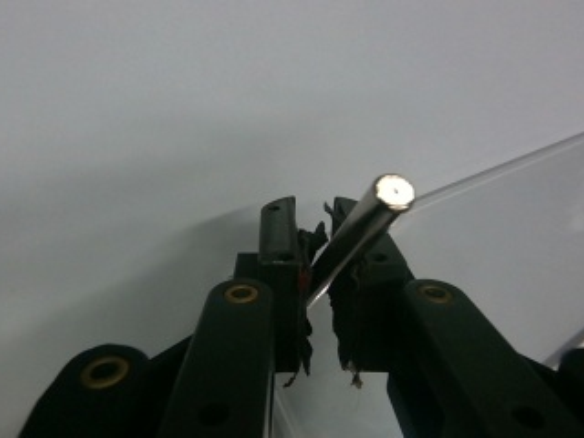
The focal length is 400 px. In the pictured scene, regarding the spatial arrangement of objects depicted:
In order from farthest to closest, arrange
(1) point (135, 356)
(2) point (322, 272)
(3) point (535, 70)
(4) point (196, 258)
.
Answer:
(3) point (535, 70) → (4) point (196, 258) → (2) point (322, 272) → (1) point (135, 356)

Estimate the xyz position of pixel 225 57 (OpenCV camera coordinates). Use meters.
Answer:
(-0.025, -0.061, 0.149)

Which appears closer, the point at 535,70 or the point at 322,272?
the point at 322,272

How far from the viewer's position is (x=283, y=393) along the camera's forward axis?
0.335ft

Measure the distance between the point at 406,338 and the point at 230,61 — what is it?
12.1 cm

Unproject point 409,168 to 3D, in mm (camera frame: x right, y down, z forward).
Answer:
(43, -19, 148)

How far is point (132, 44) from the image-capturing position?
0.464ft

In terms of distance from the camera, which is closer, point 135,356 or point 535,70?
point 135,356

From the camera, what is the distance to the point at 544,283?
0.14 meters

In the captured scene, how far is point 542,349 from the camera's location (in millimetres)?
130

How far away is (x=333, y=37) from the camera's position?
16.8 cm

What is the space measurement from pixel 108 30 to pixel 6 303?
10.1cm

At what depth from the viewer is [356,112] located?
0.503 ft

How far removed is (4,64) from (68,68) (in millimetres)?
19

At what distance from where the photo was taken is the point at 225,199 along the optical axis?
125mm

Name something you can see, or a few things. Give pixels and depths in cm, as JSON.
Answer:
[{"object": "metal rod", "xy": [360, 227], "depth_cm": 7.2}]

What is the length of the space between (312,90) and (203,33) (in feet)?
0.16

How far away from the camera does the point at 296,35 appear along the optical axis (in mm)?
163
